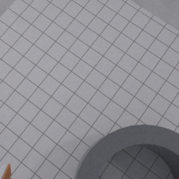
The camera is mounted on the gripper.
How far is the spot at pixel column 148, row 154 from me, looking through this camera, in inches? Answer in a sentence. The camera is 8.8 inches from the spot at pixel column 148, row 154.
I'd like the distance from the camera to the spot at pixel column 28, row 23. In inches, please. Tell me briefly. Looks like 9.7 inches.
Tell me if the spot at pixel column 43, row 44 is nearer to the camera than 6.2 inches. No.
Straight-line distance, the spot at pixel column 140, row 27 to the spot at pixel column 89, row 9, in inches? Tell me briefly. ~2.2 inches
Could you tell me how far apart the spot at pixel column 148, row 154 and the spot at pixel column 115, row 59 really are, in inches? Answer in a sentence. It comes to 3.7 inches.
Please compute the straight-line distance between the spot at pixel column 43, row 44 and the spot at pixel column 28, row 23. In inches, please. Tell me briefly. Just about 1.1 inches.
